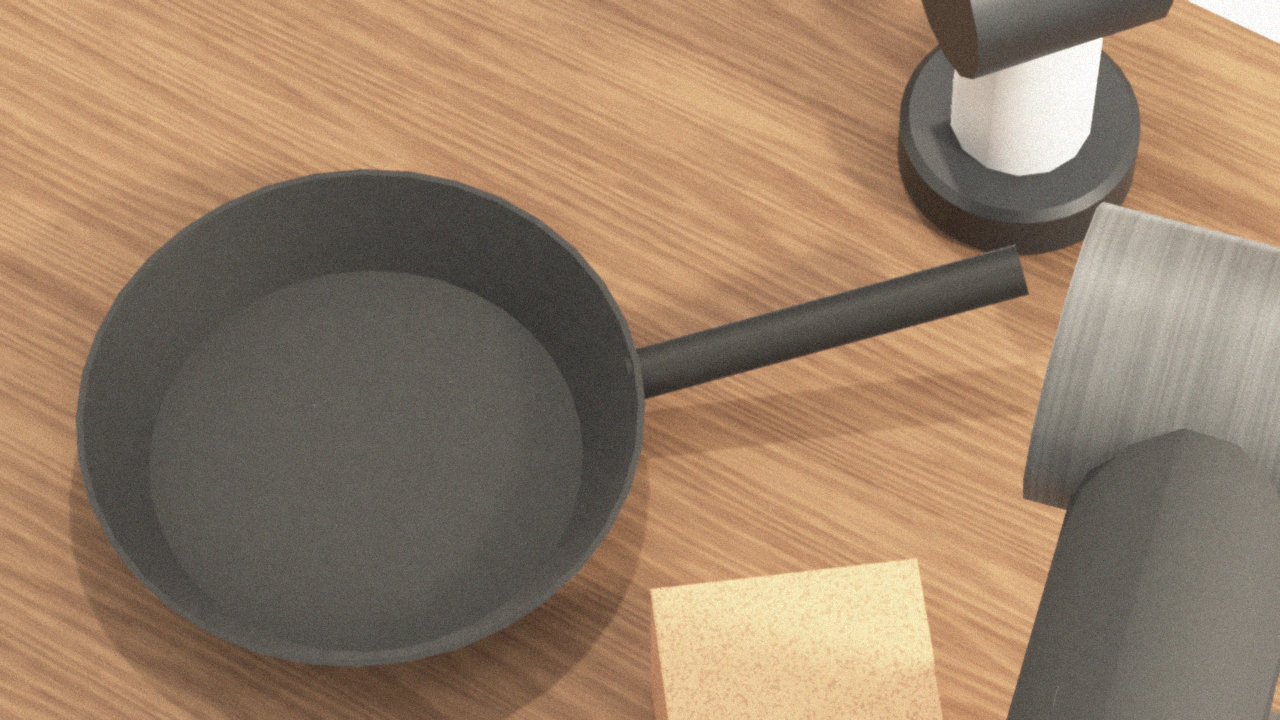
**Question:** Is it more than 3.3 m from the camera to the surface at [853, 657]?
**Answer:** No.

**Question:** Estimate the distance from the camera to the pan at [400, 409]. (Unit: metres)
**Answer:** 2.07

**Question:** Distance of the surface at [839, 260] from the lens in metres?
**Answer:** 2.11

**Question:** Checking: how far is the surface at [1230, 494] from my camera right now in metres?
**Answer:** 1.52

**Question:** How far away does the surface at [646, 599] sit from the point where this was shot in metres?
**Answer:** 2.03

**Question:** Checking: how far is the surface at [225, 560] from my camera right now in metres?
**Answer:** 2.04

